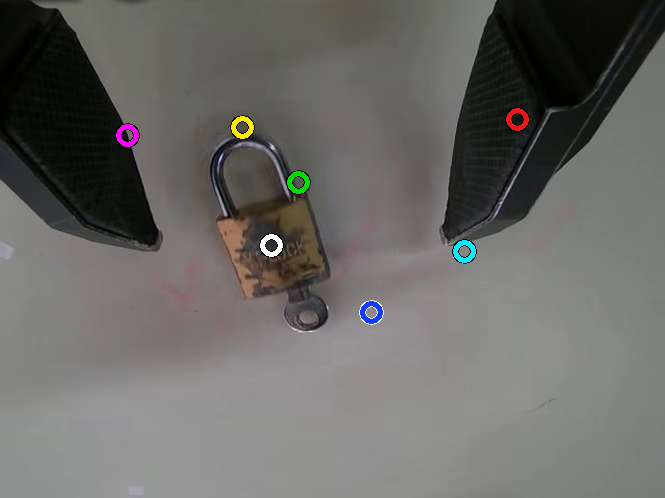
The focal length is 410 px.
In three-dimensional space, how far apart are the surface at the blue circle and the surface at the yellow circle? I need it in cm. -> 6.2 centimeters
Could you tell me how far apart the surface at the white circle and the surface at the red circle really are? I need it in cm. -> 6.2 centimeters
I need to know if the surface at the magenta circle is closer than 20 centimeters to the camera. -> yes
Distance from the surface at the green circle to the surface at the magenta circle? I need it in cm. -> 4.0 centimeters
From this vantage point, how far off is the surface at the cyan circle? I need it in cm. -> 11.4 centimeters
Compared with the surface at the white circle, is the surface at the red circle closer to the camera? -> yes
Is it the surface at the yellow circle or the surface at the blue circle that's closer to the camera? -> the surface at the yellow circle
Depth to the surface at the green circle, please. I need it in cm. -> 10.4 centimeters
